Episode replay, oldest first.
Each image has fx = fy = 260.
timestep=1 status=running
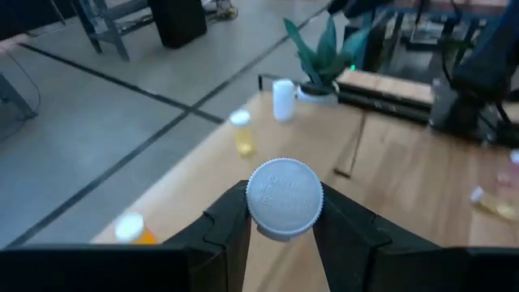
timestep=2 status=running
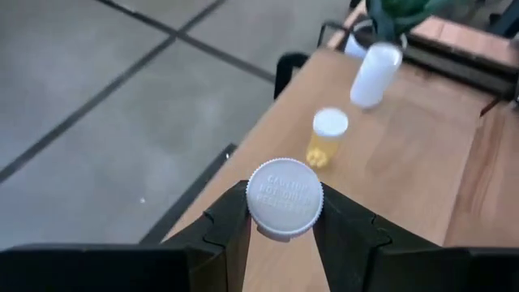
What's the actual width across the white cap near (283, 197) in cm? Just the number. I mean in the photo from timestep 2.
2.5

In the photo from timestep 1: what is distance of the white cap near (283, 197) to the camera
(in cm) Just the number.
8.8

